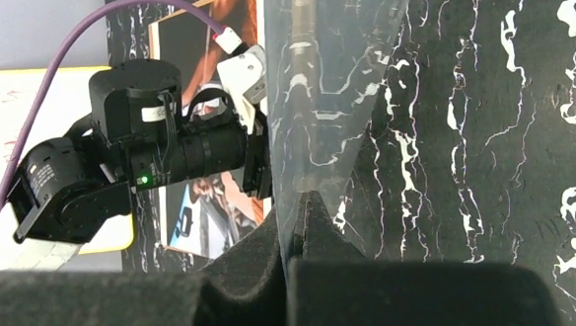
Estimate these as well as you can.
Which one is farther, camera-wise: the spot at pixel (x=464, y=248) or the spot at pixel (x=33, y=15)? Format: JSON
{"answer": "spot at pixel (x=33, y=15)"}
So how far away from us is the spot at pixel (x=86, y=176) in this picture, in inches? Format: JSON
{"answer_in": 14.2}
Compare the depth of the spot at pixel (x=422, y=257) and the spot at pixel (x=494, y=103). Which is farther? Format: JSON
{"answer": "spot at pixel (x=422, y=257)"}
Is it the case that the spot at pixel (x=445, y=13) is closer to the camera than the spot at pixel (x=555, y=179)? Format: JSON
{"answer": false}
